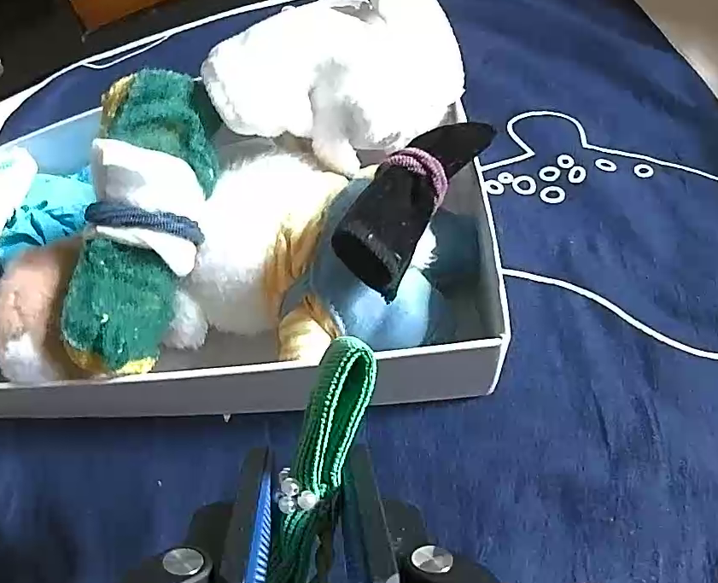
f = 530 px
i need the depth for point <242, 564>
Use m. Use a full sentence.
In this image, the depth of point <242, 564> is roughly 0.073 m.

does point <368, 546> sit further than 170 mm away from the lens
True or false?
false

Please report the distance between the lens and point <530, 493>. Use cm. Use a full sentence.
The distance between the lens and point <530, 493> is 17.5 cm.

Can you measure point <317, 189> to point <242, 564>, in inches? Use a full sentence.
Point <242, 564> lies at a distance from point <317, 189> of about 5.7 in.

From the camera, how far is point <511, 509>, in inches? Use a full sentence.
Point <511, 509> lies at roughly 6.8 in from the camera.

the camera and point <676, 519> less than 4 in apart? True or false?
false

